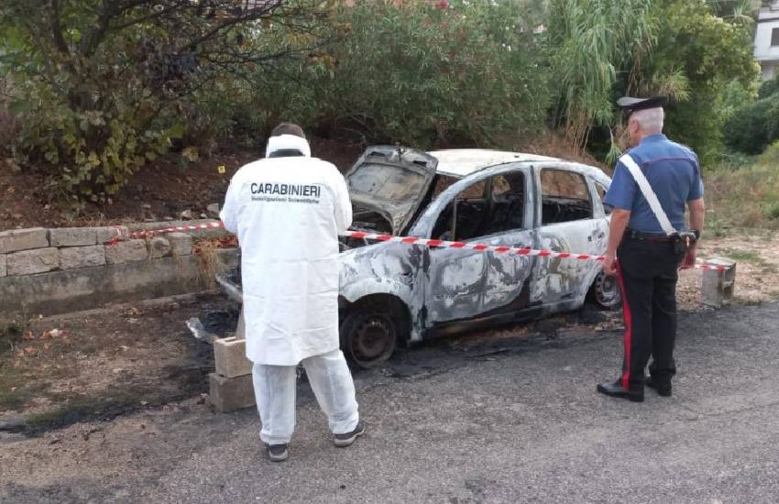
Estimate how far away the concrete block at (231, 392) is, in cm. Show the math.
Endpoints: (208, 392), (254, 392)
Actual size: about 29.3 cm
Apparent size = 254 - 208 = 46 px
Focal length: about 730 px
Distance = focal length * actual size / apparent size = 730 * 29.3 / 46 = 465.0 cm
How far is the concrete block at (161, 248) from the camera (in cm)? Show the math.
Endpoints: (149, 247), (171, 247)
Actual size: about 22.1 cm
Apparent size = 171 - 149 = 22 px
Distance = focal length * actual size / apparent size = 730 * 22.1 / 22 = 733.3 cm
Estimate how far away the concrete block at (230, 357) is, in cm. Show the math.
Endpoints: (232, 336), (232, 377)
Actual size: about 26.0 cm
Apparent size = 377 - 336 = 41 px
Distance = focal length * actual size / apparent size = 730 * 26.0 / 41 = 462.9 cm
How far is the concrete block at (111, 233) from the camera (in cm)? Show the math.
Endpoints: (96, 235), (129, 233)
Actual size: about 31.1 cm
Apparent size = sqrt((129 - 96)^2 + (235 - 233)^2) = 33 px
Distance = focal length * actual size / apparent size = 730 * 31.1 / 33 = 688.0 cm
